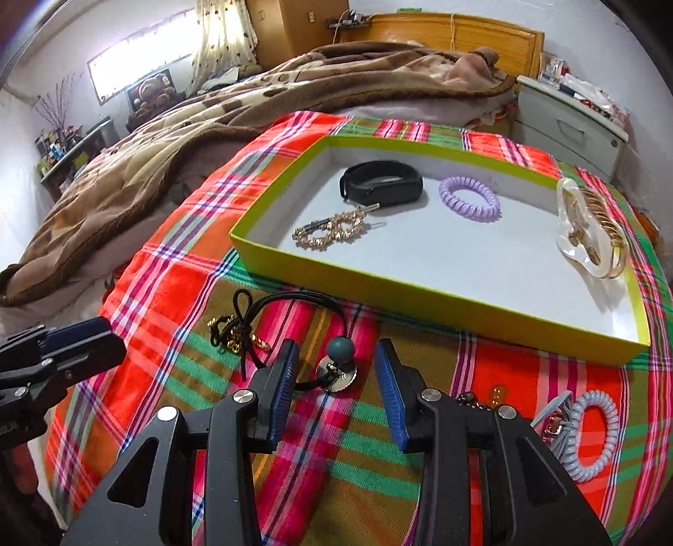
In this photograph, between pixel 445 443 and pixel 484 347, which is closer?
pixel 445 443

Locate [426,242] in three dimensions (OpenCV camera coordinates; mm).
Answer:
(60, -26, 162)

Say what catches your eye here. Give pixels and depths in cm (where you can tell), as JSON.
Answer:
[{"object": "pale blue coil tie", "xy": [597, 437]}, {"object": "black cord hair tie", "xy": [295, 311]}, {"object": "teal bead", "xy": [342, 350], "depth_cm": 11.4}, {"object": "yellow-green tray", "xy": [421, 300], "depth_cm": 11.3}, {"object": "black band", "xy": [381, 184]}, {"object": "plaid cloth", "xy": [177, 290], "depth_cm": 16.2}]

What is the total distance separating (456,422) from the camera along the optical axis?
0.063 metres

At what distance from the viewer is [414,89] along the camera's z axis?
433 millimetres

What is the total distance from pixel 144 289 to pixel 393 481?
214 mm

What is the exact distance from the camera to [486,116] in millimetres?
574

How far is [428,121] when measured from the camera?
464 mm

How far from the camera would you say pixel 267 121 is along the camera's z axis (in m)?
0.411

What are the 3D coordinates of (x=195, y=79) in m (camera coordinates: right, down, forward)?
(-1.162, -1.699, 1.428)

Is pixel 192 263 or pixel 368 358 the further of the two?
pixel 192 263

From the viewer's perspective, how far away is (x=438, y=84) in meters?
0.458

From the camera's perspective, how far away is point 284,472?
93mm

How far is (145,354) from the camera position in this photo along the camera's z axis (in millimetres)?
134

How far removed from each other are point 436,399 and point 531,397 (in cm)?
7.5

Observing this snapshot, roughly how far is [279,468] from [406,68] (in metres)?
1.128

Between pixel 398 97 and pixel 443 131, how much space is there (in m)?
0.258

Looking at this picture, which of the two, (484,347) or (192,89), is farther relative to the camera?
(192,89)
